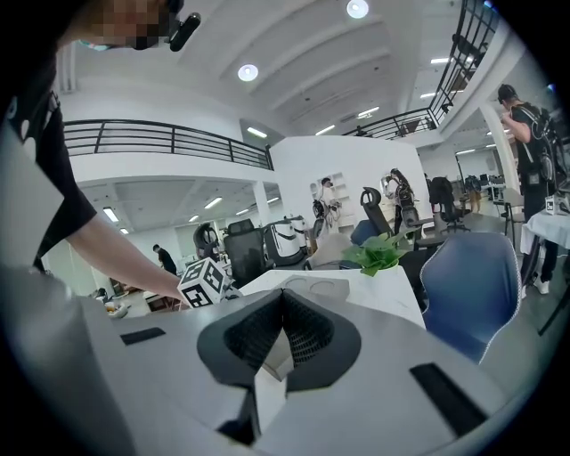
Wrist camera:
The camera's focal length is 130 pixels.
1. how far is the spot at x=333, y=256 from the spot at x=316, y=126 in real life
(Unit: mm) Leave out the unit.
7597
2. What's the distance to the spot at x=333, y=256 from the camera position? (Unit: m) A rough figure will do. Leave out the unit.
1.23
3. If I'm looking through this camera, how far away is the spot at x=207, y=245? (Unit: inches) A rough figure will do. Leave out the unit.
29
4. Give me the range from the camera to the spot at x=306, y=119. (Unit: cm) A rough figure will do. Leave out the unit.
565
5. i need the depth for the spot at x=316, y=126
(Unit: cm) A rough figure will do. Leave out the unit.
618
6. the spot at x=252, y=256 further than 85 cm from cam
Yes
